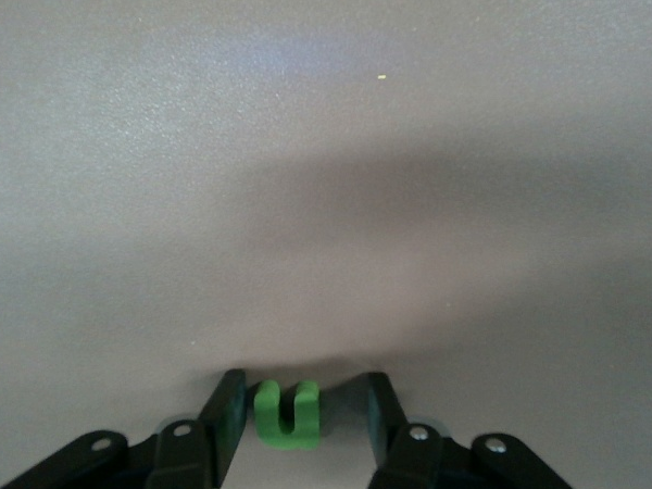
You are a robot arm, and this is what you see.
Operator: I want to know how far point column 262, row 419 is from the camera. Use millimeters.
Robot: 151
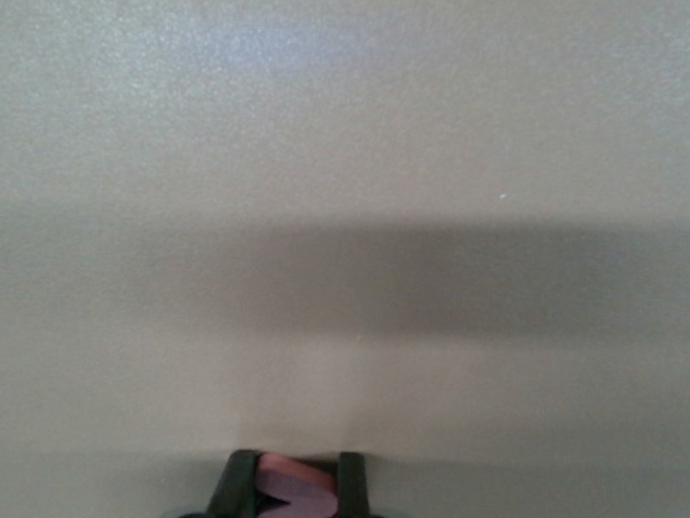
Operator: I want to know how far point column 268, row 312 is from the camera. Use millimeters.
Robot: 146
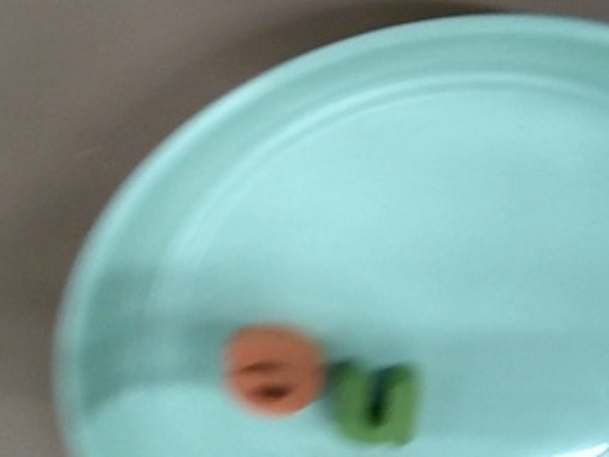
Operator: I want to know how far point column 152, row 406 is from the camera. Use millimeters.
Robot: 209
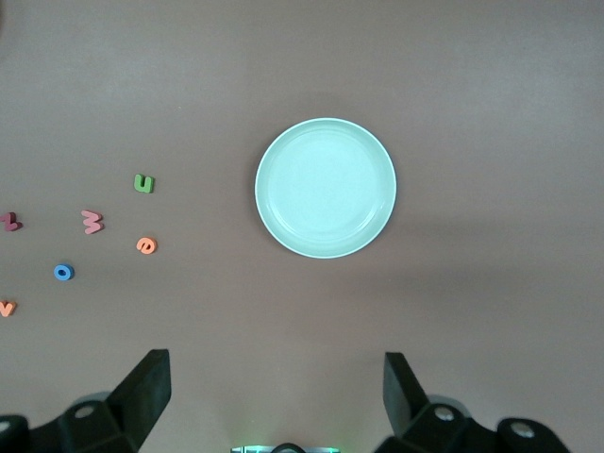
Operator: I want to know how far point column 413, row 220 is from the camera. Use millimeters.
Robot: 552
